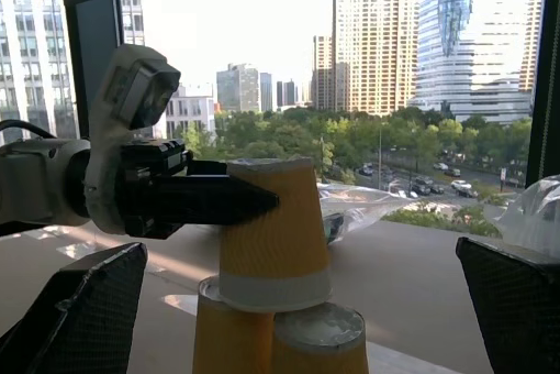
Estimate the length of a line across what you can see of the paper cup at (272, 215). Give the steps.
Actual size: about 8.5 cm
Edge pixels: (270, 160), (276, 311)
Apparent size = sqrt((276 - 270)^2 + (311 - 160)^2) = 151 px
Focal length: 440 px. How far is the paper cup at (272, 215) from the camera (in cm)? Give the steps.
Distance from the camera = focal length * actual size / apparent size = 440 * 8.5 / 151 = 24.8 cm
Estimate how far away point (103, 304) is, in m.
0.077
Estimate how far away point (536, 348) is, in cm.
7.1
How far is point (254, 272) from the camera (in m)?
0.246
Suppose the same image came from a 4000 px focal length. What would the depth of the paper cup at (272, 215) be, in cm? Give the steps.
Distance from the camera = focal length * actual size / apparent size = 4000 * 8.5 / 151 = 225.2 cm
